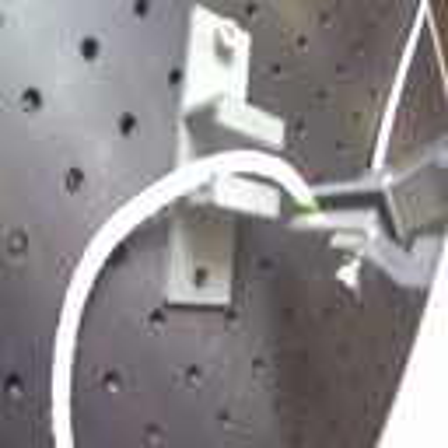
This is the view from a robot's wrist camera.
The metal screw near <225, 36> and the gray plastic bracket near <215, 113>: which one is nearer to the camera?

The gray plastic bracket sits closer.

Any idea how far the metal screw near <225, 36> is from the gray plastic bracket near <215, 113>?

Roughly 3.6 centimetres in a straight line.

